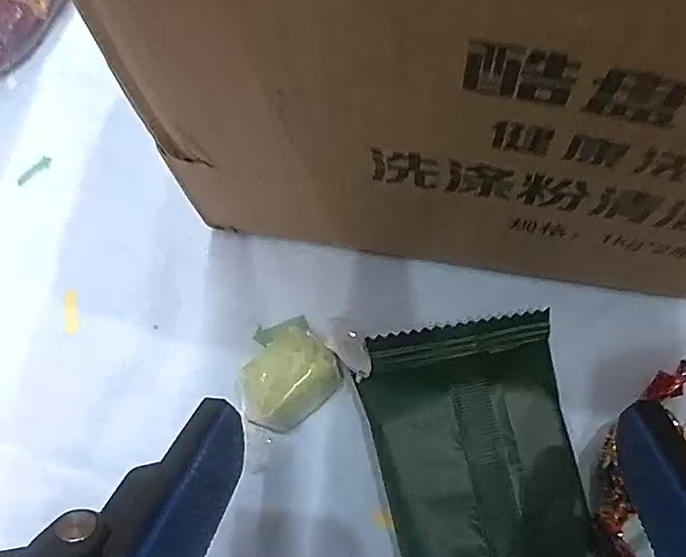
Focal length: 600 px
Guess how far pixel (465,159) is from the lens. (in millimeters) 106 mm
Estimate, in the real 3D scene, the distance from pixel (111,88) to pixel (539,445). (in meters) 0.182 m
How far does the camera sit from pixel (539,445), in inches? 5.5 in
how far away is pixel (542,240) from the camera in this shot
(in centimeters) 13.2 cm
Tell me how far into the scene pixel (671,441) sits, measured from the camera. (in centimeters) 9.0 cm
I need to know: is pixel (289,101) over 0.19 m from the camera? no
